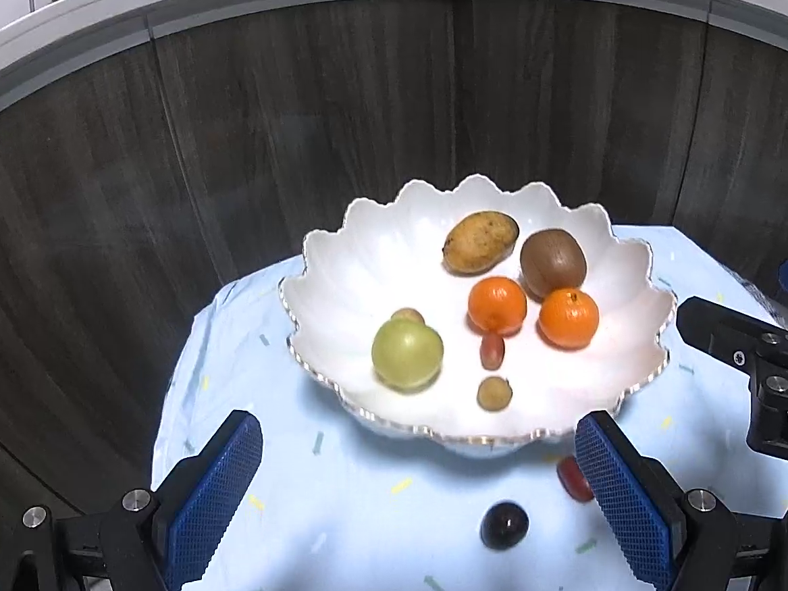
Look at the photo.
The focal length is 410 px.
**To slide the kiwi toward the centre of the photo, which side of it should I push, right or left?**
right

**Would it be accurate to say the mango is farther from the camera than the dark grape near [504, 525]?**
yes

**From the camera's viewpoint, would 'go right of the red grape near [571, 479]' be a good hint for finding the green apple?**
no

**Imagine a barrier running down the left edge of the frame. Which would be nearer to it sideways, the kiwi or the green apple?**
the green apple

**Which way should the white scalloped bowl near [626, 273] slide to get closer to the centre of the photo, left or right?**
left

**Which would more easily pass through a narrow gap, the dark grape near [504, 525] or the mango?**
the dark grape

